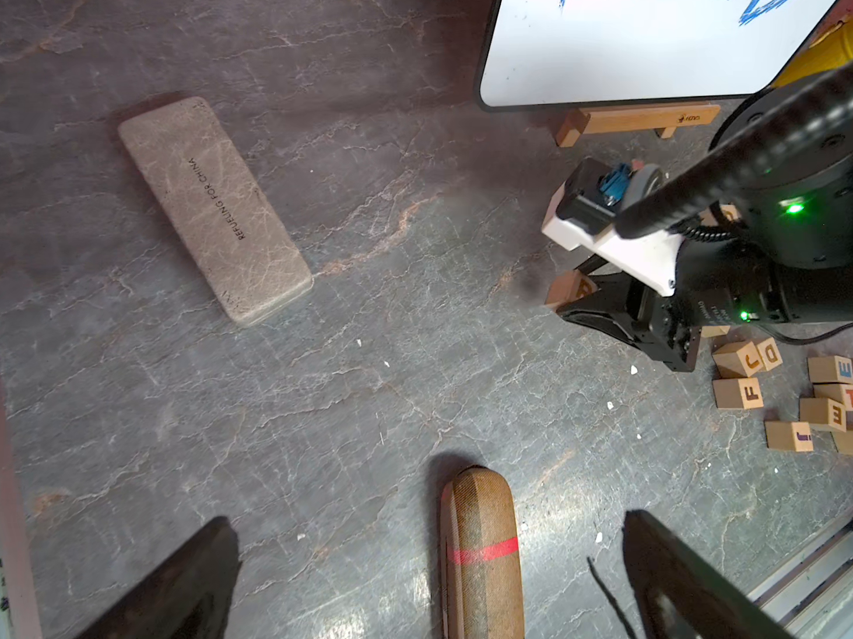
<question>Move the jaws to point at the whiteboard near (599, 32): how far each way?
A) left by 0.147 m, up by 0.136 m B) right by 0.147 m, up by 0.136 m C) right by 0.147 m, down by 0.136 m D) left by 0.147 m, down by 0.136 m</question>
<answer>B</answer>
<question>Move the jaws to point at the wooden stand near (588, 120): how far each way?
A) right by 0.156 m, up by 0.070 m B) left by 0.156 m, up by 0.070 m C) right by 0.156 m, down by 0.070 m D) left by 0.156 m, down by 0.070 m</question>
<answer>A</answer>
